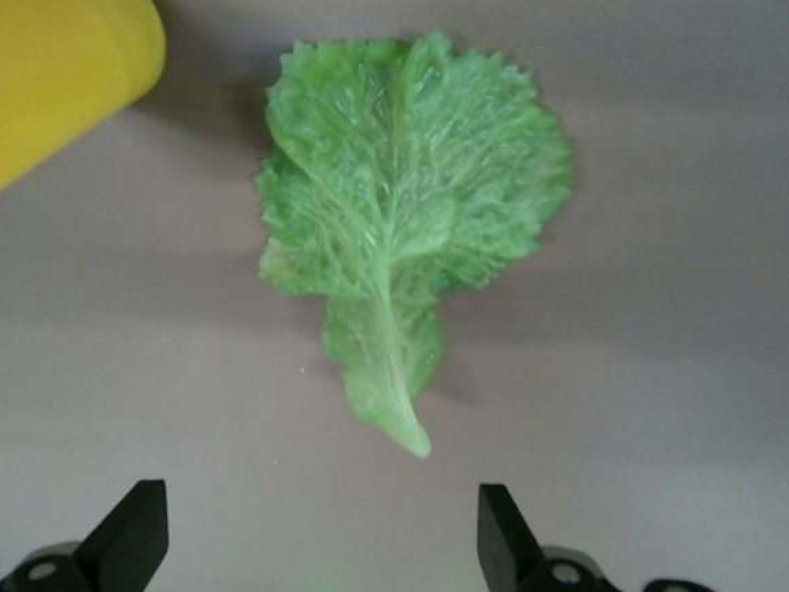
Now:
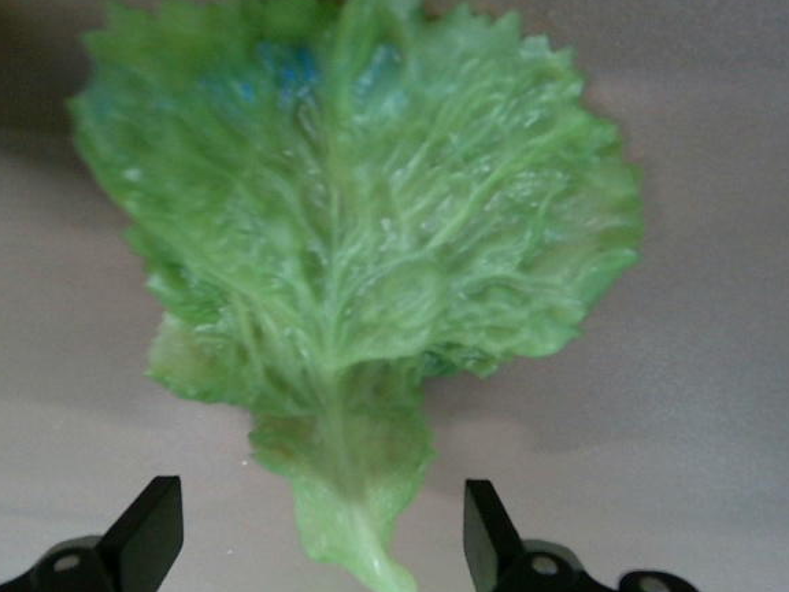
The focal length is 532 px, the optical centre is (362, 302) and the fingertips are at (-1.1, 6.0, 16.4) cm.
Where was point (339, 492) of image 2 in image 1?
[385, 357]
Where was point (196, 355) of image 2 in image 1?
[290, 267]
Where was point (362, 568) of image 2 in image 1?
[395, 422]
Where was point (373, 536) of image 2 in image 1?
[406, 394]
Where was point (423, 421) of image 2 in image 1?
[439, 320]
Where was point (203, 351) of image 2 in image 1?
[295, 264]
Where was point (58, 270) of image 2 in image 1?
[201, 208]
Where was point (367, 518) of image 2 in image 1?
[403, 378]
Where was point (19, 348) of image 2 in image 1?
[156, 270]
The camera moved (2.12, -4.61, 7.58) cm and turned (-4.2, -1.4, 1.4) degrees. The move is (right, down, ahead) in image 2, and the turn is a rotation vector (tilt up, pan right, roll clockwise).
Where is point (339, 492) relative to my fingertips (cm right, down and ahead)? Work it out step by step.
Same point in image 1: (385, 357)
Lens distortion: small
Without the rotation = (385, 357) rotated by (4.2, 1.4, -1.4) degrees = (399, 317)
Disparity in y = 317 - 492 = -175 px
Pixels from centre = 317 - 302 = 15 px
Depth = (focal length * move down - pixels from centre * move ahead) / disparity = (532 * (-4.61) - 15 * 7.58) / (-175) = (-2452.52 - 113.7) / (-175) = -2566.22 / (-175) = 14.7 cm
Right of the camera = (x - centre x) * depth / focal length = (339 - 362) * 14.7 / 532 = -0.6 cm
Down from the camera = (y - centre y) * depth / focal length = (492 - 302) * 14.7 / 532 = 5.2 cm
Offset = (right, down, depth) - fingertips = (-0.6, 5.2, 14.7) - (-1.1, 6.0, 16.4) = (0.5, -0.8, -1.7) cm
Between the fingers? yes
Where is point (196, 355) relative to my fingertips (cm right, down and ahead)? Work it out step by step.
Same point in image 1: (290, 267)
Lens distortion: small
Without the rotation = (290, 267) rotated by (4.2, 1.4, -1.4) degrees = (301, 229)
Disparity in y = 229 - 355 = -126 px
Pixels from centre = 229 - 302 = -73 px
Depth = (focal length * move down - pixels from centre * move ahead) / disparity = (532 * (-4.61) - (-73) * 7.58) / (-126) = (-2452.52 - (-553.34)) / (-126) = -1899.18 / (-126) = 15.1 cm
Right of the camera = (x - centre x) * depth / focal length = (196 - 362) * 15.1 / 532 = -4.7 cm
Down from the camera = (y - centre y) * depth / focal length = (355 - 302) * 15.1 / 532 = 1.5 cm
Offset = (right, down, depth) - fingertips = (-4.7, 1.5, 15.1) - (-1.1, 6.0, 16.4) = (-3.6, -4.5, -1.3) cm
Between the fingers? no
